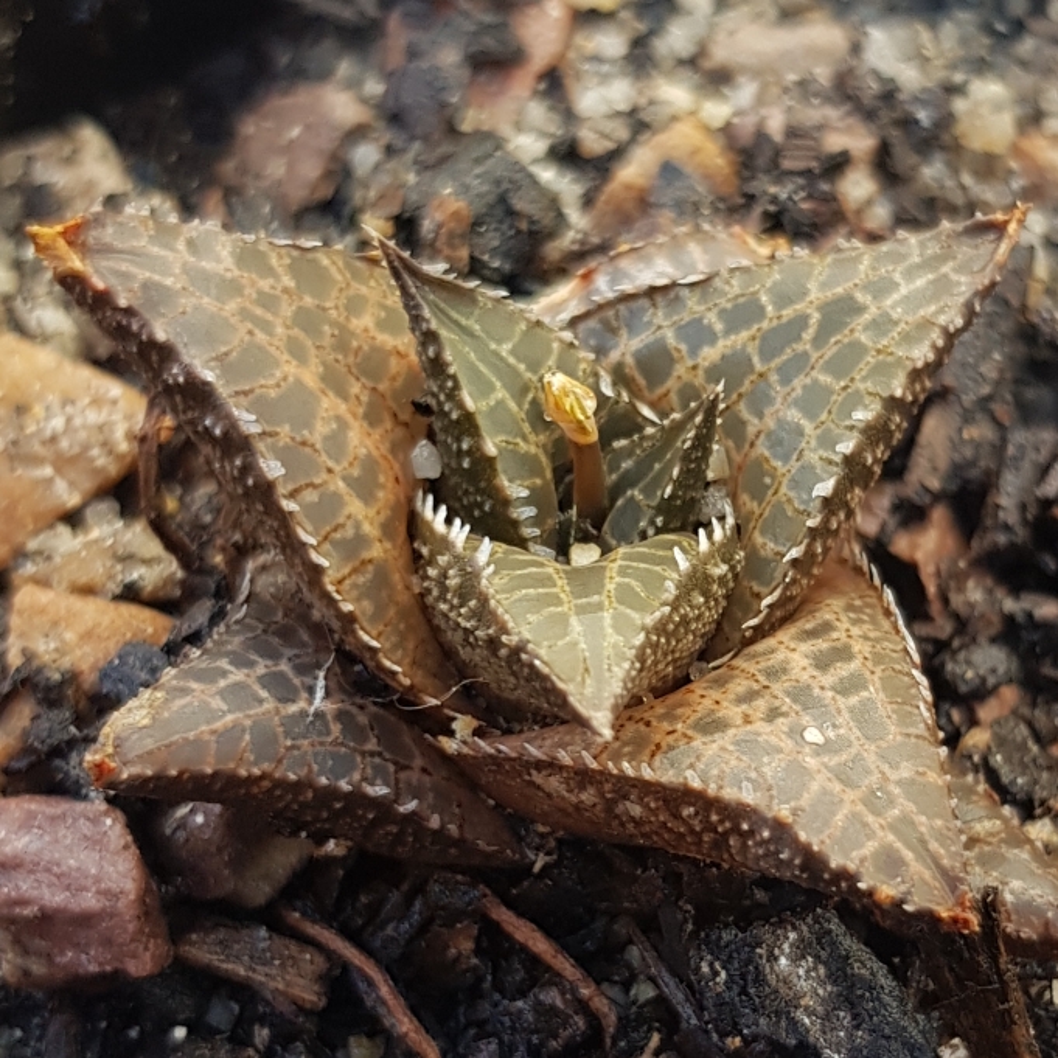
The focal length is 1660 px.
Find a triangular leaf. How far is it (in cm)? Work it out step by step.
Pixel: (769, 766)
Edges: (443, 743), (942, 771)
Apparent size = √((942 - 443)² + (771 - 743)²) = 500 px
Physical size ≈ 2.2 cm
Depth = focal length × physical size / apparent size = 1660 × 2.2 / 500 = 7.3 cm
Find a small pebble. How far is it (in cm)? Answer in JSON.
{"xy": [780, 48], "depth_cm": 10.6}
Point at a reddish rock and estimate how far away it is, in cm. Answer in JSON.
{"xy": [294, 145], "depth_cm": 10.7}
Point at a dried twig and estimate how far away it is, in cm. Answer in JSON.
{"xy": [552, 960], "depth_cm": 8.4}
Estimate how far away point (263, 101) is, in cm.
10.9
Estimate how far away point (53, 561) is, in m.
0.09
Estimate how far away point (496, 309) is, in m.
0.08
